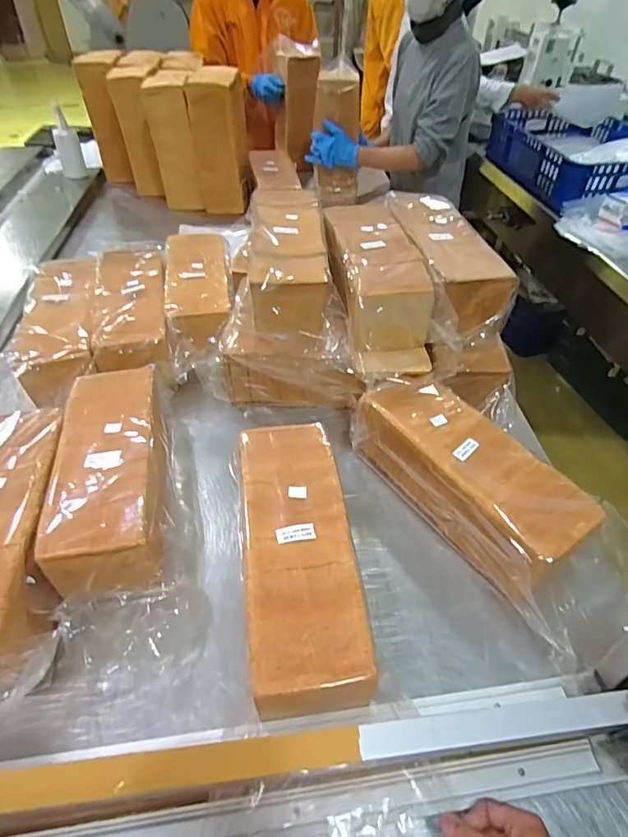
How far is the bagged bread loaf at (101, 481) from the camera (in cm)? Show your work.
Endpoints: (110, 371), (95, 594)
Real size ≈ 31.9 cm
Apparent size = √((110 − 95)² + (594 − 371)²) = 224 px
Focal length ≈ 470 px
Depth = focal length × real size / apparent size = 470 × 31.9 / 224 = 66.9 cm
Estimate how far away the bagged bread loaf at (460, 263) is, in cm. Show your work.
Endpoints: (391, 192), (469, 333)
Real size ≈ 31.3 cm
Apparent size = √((469 − 391)² + (333 − 192)²) = 161 px
Depth = focal length × real size / apparent size = 470 × 31.3 / 161 = 91.4 cm
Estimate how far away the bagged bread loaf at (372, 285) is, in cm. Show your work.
Endpoints: (363, 203), (400, 350)
Real size ≈ 28.0 cm
Apparent size = √((400 − 363)² + (350 − 203)²) = 152 px
Depth = focal length × real size / apparent size = 470 × 28.0 / 152 = 86.6 cm
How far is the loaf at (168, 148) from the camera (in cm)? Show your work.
Endpoints: (163, 69), (178, 210)
Real size ≈ 42.4 cm
Apparent size = √((178 − 163)² + (210 − 69)²) = 142 px
Depth = focal length × real size / apparent size = 470 × 42.4 / 142 = 140.3 cm
